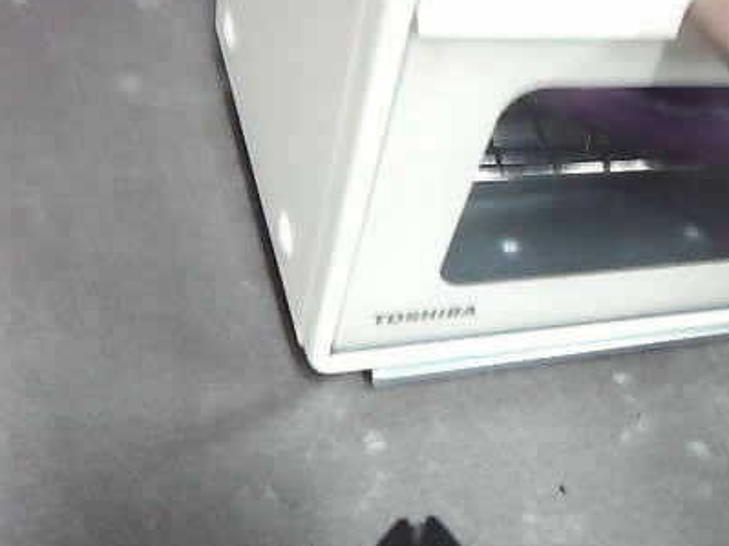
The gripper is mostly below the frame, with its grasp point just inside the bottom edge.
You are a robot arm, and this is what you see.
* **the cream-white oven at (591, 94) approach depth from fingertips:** 6.1 inches
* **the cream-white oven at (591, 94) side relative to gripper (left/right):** Right
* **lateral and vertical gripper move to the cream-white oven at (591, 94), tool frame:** 2.0 inches to the right, 2.1 inches up
